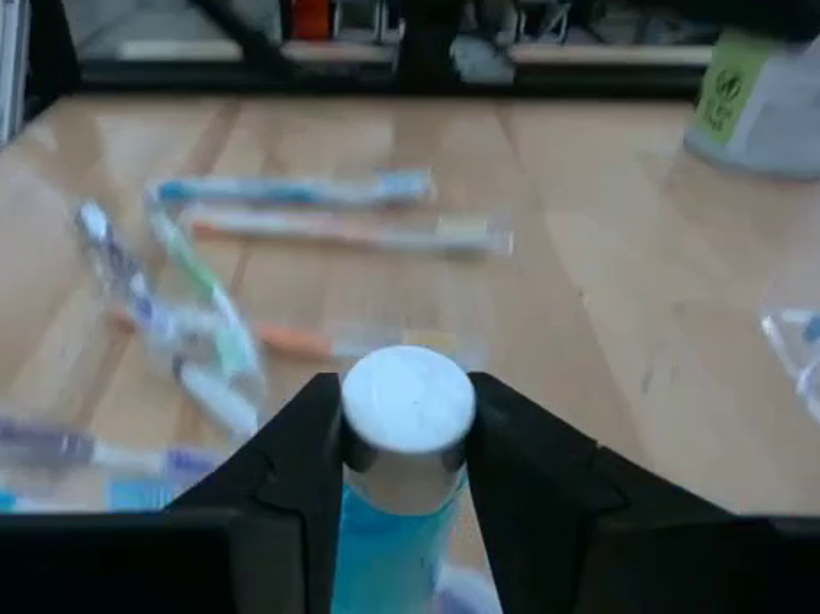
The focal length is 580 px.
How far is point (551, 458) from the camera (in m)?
0.07
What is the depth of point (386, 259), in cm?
34.3
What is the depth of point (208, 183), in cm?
40.9
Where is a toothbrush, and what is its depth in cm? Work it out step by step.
Pixel: (400, 188)
Endpoints: (157, 196), (428, 187)
Apparent size = √((428 - 157)² + (196 - 187)²) = 271 px
Actual size ≈ 19.0 cm
Distance = focal length · actual size / apparent size = 580 · 19.0 / 271 = 40.7 cm
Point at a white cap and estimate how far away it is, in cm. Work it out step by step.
Pixel: (407, 389)
Endpoints: (409, 346), (409, 513)
Apparent size = 513 - 346 = 167 px
Actual size ≈ 2.8 cm
Distance = focal length · actual size / apparent size = 580 · 2.8 / 167 = 9.7 cm
